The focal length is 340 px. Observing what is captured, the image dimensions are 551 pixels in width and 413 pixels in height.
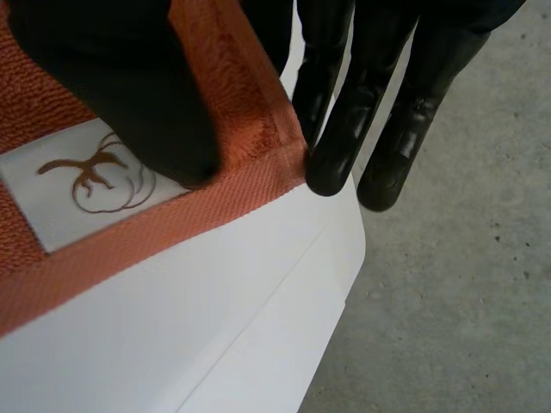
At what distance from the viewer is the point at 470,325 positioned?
0.60 meters

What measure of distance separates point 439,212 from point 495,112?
17.2 cm

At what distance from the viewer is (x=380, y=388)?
2.452 ft

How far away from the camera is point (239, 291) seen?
0.28 m

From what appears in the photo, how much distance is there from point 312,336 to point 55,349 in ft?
0.92

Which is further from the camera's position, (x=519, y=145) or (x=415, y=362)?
(x=415, y=362)

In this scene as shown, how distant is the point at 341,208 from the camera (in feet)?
1.73

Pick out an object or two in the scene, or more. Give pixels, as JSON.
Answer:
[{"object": "white label", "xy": [73, 184]}]

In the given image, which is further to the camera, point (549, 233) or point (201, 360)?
point (549, 233)

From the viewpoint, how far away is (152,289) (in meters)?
0.21

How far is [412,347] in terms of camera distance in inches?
26.58

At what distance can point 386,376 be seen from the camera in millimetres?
730

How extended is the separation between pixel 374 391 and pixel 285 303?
1.880ft

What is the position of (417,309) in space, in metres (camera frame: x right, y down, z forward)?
(0.276, 0.200, 0.640)

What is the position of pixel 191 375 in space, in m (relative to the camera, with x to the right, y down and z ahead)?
(-0.054, 0.115, 0.225)

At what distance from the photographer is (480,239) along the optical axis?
1.793 ft

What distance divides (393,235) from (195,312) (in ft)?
1.52

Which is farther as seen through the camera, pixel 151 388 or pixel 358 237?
pixel 358 237
